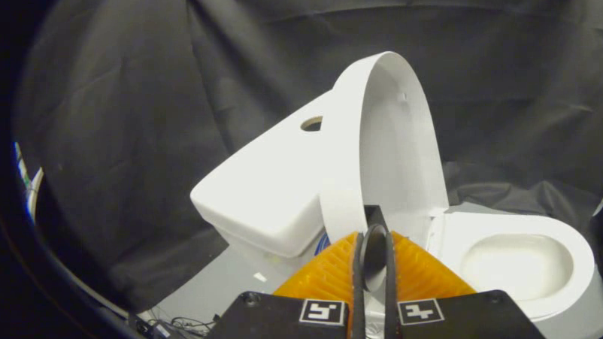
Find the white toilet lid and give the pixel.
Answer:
(389, 143)

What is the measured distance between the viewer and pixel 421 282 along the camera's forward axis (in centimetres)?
8.6

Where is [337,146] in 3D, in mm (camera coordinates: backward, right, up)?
(-153, 23, 16)

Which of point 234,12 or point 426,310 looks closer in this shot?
point 426,310

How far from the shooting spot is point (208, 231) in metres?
1.142

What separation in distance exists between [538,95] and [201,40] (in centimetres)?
152.4

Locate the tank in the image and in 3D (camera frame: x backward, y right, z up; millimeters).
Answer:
(265,181), at (-235, -35, -14)

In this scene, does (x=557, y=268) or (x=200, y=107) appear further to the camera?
(x=200, y=107)

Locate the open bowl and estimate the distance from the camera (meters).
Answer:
(528, 264), 0.348 meters

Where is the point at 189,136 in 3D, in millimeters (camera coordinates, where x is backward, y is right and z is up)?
(-1100, -573, 158)

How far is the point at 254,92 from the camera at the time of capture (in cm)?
106.5

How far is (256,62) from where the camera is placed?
36.98 inches

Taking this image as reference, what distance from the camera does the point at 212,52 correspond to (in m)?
0.973

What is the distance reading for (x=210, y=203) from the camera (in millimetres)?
224

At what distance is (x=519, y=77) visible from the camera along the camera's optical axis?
55.5 centimetres

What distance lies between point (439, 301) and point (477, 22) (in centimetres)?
92.6

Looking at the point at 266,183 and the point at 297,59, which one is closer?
the point at 266,183

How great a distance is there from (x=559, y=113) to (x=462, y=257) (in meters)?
0.840

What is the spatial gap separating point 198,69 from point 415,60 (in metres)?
0.998

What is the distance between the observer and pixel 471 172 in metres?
0.954
